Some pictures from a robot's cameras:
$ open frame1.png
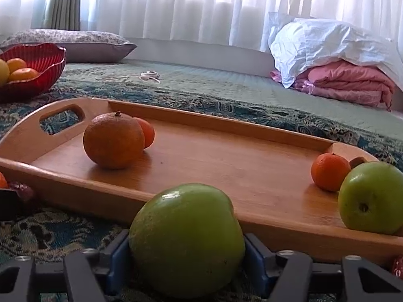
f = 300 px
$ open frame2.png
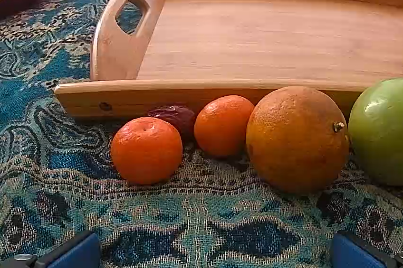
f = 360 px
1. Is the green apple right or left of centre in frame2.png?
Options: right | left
right
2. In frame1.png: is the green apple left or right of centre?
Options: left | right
right
